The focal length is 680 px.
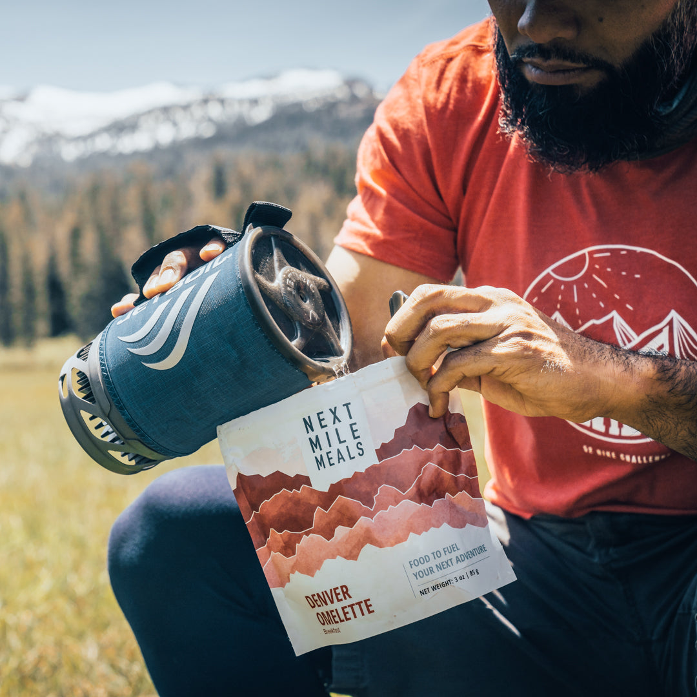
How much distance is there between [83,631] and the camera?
211 cm

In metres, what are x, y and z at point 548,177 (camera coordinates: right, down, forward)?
(0.41, -0.35, 1.41)

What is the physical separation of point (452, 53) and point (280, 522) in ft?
3.60

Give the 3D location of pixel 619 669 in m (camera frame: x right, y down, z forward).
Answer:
(0.51, 0.60, 1.27)

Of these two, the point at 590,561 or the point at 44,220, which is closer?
the point at 590,561

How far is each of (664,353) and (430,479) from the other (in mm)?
466

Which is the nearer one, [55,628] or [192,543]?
[192,543]

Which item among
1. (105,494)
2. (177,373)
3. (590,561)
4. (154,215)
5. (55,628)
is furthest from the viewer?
(154,215)

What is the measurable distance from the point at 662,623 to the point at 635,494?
24 cm

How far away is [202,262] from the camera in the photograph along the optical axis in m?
1.32

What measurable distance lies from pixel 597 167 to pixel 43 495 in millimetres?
3618

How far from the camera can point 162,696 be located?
142cm

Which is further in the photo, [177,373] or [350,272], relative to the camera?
[350,272]

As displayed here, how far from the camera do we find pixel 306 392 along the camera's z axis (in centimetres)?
109

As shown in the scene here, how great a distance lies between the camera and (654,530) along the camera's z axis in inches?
51.4

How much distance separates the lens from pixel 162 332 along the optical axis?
109cm

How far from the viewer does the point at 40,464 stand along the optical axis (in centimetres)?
504

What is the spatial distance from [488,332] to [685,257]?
1.59ft

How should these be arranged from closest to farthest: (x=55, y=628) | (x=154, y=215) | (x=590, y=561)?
1. (x=590, y=561)
2. (x=55, y=628)
3. (x=154, y=215)

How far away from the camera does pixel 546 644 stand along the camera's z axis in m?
1.27

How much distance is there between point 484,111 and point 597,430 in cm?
71

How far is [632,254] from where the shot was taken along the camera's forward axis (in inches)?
51.0

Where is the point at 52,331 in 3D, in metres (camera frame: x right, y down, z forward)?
(-17.57, -1.02, 40.25)
